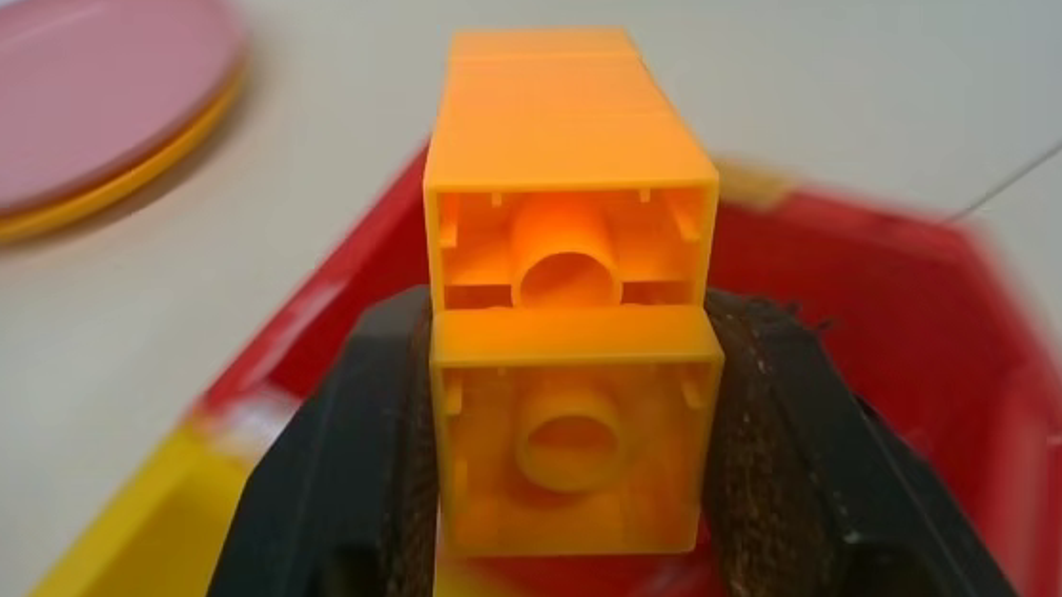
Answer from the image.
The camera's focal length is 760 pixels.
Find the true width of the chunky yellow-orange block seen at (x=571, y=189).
About 3.0 centimetres
